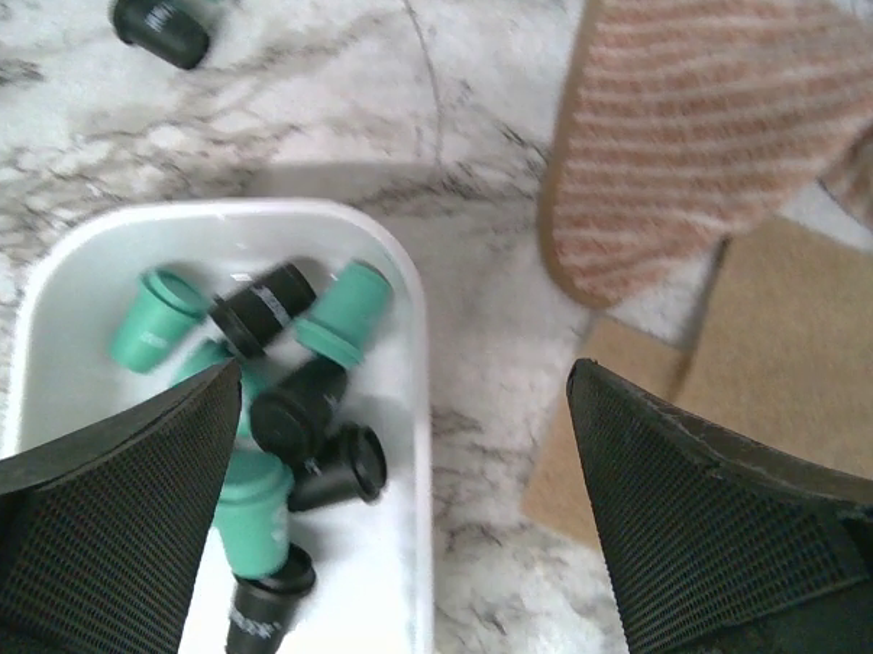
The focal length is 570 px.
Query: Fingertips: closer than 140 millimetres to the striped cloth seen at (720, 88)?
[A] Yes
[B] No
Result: [B]
